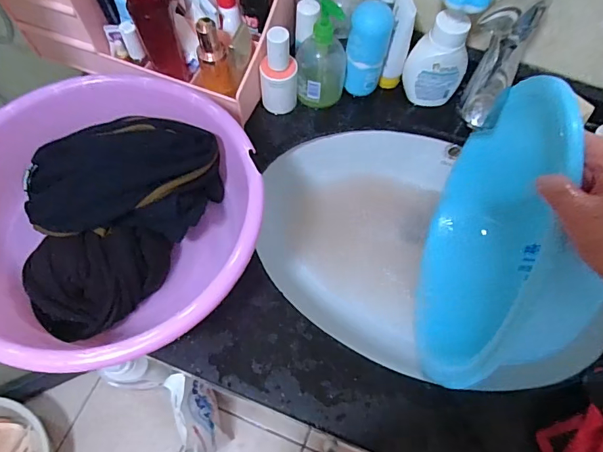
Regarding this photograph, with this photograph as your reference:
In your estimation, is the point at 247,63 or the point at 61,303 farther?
the point at 247,63

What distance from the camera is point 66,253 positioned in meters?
0.459

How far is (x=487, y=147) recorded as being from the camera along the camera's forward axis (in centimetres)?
56.3

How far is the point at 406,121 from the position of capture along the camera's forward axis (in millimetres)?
654

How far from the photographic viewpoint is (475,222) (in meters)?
0.576

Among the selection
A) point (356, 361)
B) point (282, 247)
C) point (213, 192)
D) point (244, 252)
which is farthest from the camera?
point (282, 247)

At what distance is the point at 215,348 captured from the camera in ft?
1.604

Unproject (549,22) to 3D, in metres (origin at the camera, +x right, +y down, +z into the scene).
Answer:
(0.320, -0.262, 0.565)

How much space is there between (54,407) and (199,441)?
0.532 metres

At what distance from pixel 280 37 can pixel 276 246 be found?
28.1cm

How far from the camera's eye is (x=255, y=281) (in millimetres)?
520

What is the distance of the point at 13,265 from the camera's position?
1.648ft

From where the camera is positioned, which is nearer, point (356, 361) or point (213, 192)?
point (356, 361)

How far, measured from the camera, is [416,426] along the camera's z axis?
0.459m

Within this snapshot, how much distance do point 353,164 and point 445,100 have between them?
0.550 feet

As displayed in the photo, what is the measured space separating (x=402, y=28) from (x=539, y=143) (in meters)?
0.230

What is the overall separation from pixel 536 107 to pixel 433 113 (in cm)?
18.4

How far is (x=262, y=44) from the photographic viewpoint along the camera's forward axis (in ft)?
1.861

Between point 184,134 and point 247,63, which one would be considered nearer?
point 184,134

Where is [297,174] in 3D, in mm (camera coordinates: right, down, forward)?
(-5, -78, 674)

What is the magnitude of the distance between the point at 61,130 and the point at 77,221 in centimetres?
15.1

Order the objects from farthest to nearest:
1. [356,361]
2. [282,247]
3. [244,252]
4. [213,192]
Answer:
[282,247] > [213,192] > [356,361] > [244,252]

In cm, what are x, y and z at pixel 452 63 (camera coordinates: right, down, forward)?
(20.2, -21.7, 58.8)
